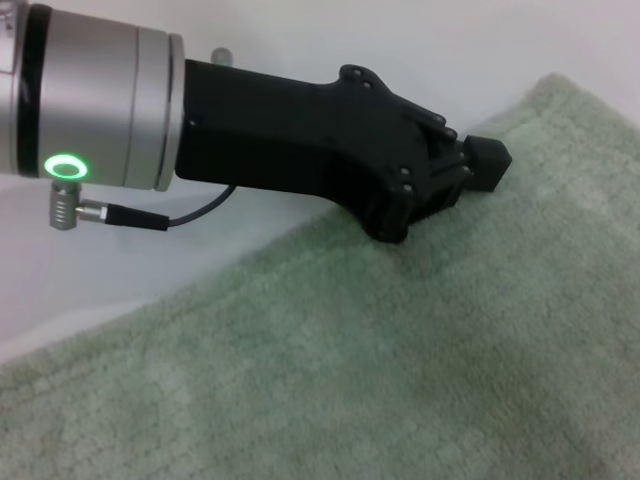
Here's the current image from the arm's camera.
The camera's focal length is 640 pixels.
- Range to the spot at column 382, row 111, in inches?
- 10.7 in
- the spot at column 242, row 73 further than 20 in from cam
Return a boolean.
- false
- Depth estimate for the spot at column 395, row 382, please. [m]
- 0.248 m
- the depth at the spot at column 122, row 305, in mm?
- 283 mm
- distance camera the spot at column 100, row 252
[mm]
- 301 mm
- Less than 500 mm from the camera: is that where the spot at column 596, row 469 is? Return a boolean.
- true
